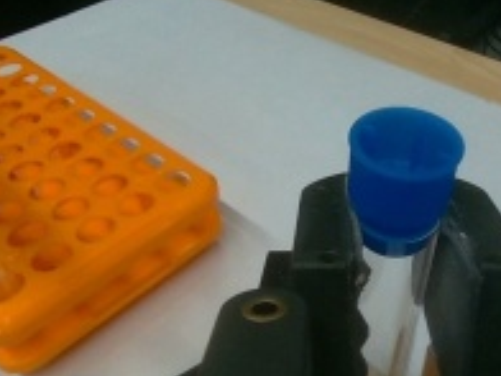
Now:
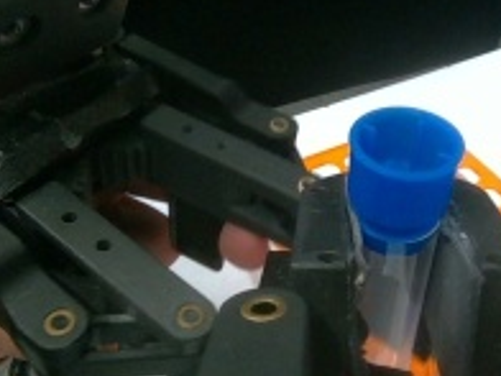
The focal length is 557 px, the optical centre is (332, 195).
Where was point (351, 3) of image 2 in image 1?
out of view
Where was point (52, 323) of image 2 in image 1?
out of view
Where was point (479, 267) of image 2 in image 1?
on the gripper
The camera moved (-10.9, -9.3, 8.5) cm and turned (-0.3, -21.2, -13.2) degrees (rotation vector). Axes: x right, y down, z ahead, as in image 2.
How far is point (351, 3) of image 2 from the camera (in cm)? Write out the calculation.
Same point in image 1: out of view, so can't triangulate
Depth by eye ~ 113.8 cm
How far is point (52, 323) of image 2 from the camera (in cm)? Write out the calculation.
Same point in image 1: out of view, so can't triangulate
Depth by eye ~ 10.5 cm
